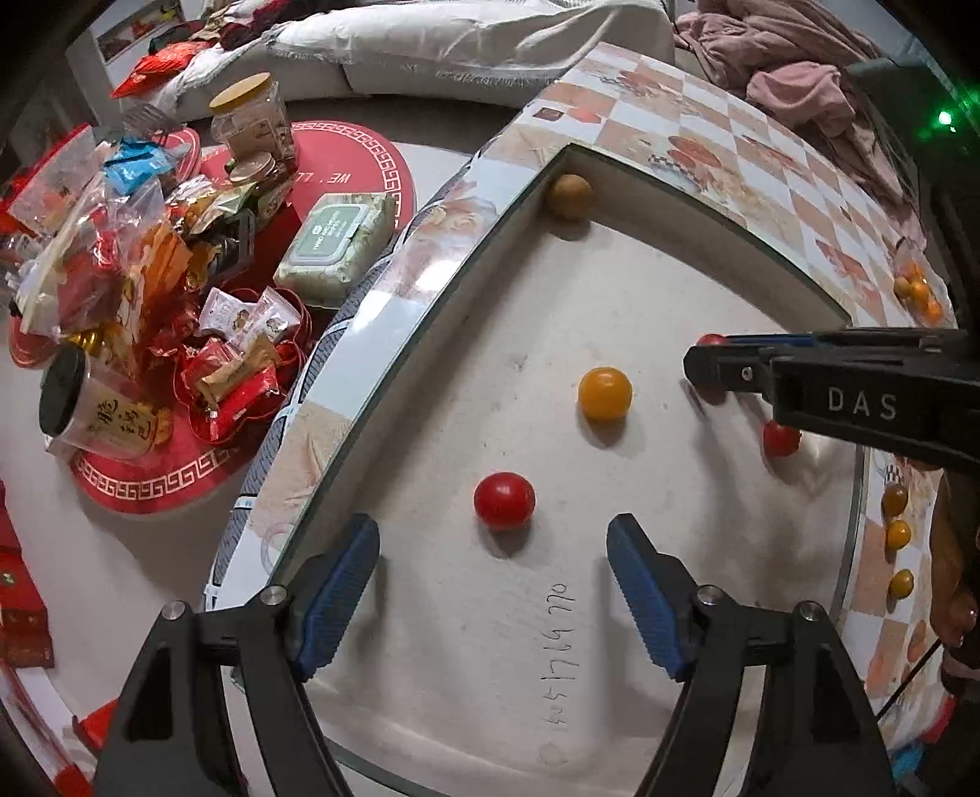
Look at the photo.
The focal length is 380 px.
true width of the red tomato at pixel (x=504, y=500): 2.1 centimetres
depth order the red tomato at pixel (x=504, y=500) vs the white tray at pixel (x=705, y=258) - farther: The white tray
the brown fruit at pixel (x=570, y=197) depth estimate: 17.0 centimetres
viewer distance to the yellow tomato at pixel (x=605, y=393): 13.4 centimetres
